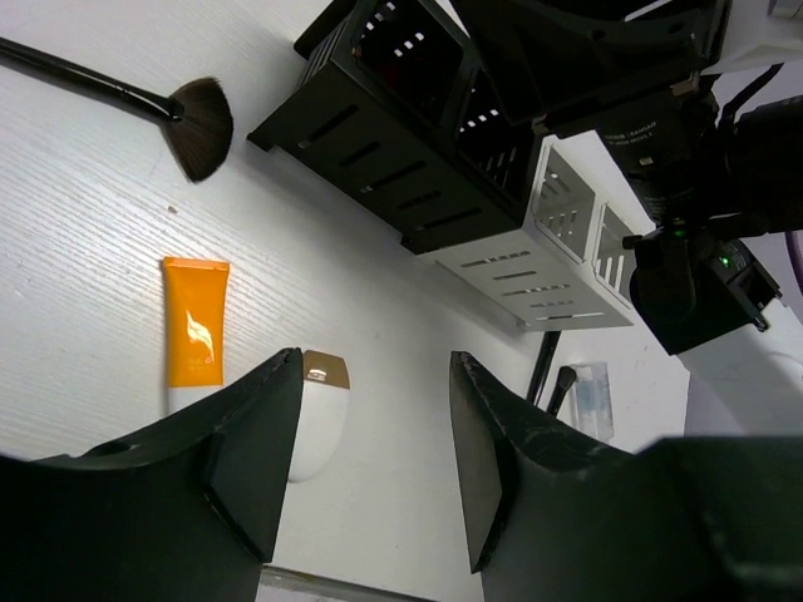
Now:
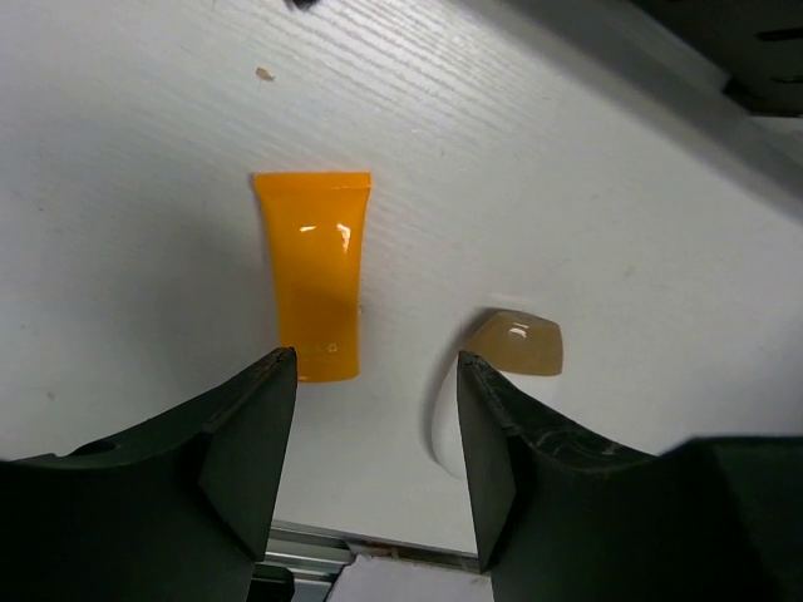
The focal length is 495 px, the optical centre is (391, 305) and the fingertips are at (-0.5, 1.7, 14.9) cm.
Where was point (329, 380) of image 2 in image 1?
[204, 384]
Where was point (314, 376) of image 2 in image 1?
[193, 381]
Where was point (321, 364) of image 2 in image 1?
[198, 371]
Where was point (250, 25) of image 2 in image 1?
[166, 186]
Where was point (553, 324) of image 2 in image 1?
[340, 358]
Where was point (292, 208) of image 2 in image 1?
[186, 280]
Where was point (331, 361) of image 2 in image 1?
[206, 370]
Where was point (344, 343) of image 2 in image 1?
[214, 360]
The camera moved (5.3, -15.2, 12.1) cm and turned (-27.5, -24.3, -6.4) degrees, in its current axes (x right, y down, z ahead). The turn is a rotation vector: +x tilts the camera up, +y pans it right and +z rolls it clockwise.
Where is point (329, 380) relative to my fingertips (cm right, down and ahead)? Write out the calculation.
In image 1: (204, 384)
Lens distortion: small
With the camera's turn undone = (204, 384) rotated by (27.5, 24.3, 6.4) degrees = (429, 130)
Shift in y = 130 − 380 = -250 px
Pixels from centre = 130 − 305 = -175 px
Depth = (focal length × move down − pixels from centre × move ahead) ÷ shift = (495 × (-15.2) − (-175) × 12.1) ÷ (-250) = (-7524 − (-2117.5)) ÷ (-250) = -5406.5 ÷ (-250) = 21.6 cm
Right of the camera = (x − centre x) × depth ÷ focal length = (329 − 391) × 21.6 ÷ 495 = -2.7 cm
Down from the camera = (y − centre y) × depth ÷ focal length = (380 − 305) × 21.6 ÷ 495 = 3.3 cm
Offset = (right, down, depth) − fingertips = (-2.7, 3.3, 21.6) − (-0.5, 1.7, 14.9) = (-2.2, 1.6, 6.7) cm
Would the fingertips close on that exact spot? no
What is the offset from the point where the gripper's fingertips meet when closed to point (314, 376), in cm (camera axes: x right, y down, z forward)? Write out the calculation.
In image 1: (193, 381)
Lens distortion: small
With the camera's turn undone = (193, 381) rotated by (27.5, 24.3, 6.4) degrees = (419, 126)
Shift in y = 126 − 376 = -250 px
Pixels from centre = 126 − 305 = -179 px
Depth = (focal length × move down − pixels from centre × move ahead) ÷ shift = (495 × (-15.2) − (-179) × 12.1) ÷ (-250) = (-7524 − (-2165.9)) ÷ (-250) = -5358.1 ÷ (-250) = 21.4 cm
Right of the camera = (x − centre x) × depth ÷ focal length = (314 − 391) × 21.4 ÷ 495 = -3.3 cm
Down from the camera = (y − centre y) × depth ÷ focal length = (376 − 305) × 21.4 ÷ 495 = 3.1 cm
Offset = (right, down, depth) − fingertips = (-3.3, 3.1, 21.4) − (-0.5, 1.7, 14.9) = (-2.8, 1.4, 6.5) cm
Would the fingertips close on that exact spot? no
